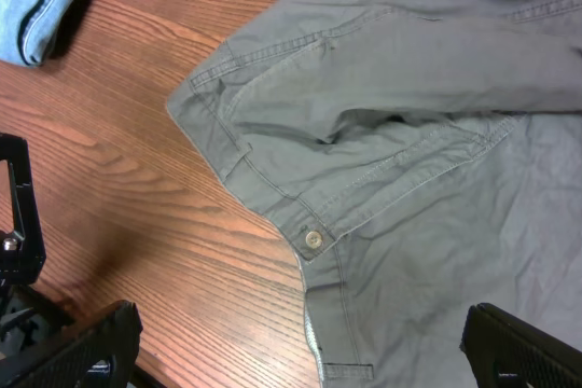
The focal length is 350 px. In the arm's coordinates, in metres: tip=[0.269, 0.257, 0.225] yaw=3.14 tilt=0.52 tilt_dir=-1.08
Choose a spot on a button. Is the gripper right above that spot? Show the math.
Button: at (313, 238)
Going straight down, the gripper lands at: (368, 237)
Gap right in the image ≈ -0.049 m
Gap up in the image ≈ -0.003 m
Image right, in the arm's axes = (cos(yaw), sin(yaw)) = (cos(3.14), sin(3.14)) = (-1.000, 0.002)
Image up, in the arm's axes = (-sin(yaw), cos(yaw)) = (-0.002, -1.000)
Move = gap right × image right + gap up × image up = -0.049 × (-1.000, 0.002) + (-0.003) × (-0.002, -1.000) = (0.049, 0.003) m
Goal = tip + move = (0.269, 0.257) + (0.049, 0.003) = (0.318, 0.260) m
Distance to move = √(0.049² + 0.003²) = 0.049 m
Lined up (within 0.02 m)? 0.049 ≥ 0.02, so no
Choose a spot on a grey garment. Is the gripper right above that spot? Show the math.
Grey garment: at (424, 128)
Going straight down, the gripper lands at: (368, 237)
Gap right in the image ≈ 0.048 m
Gap up in the image ≈ 0.096 m
Image right, in the arm's axes = (cos(yaw), sin(yaw)) = (cos(3.14), sin(3.14)) = (-1.000, 0.002)
Image up, in the arm's axes = (-sin(yaw), cos(yaw)) = (-0.002, -1.000)
Move = gap right × image right + gap up × image up = 0.048 × (-1.000, 0.002) + 0.096 × (-0.002, -1.000) = (-0.048, -0.096) m
Goal = tip + move = (0.269, 0.257) + (-0.048, -0.096) = (0.221, 0.161) m
Distance to move = √((-0.048)² + (-0.096)²) = 0.107 m
Lined up (within 0.02 m)? 0.107 ≥ 0.02, so no
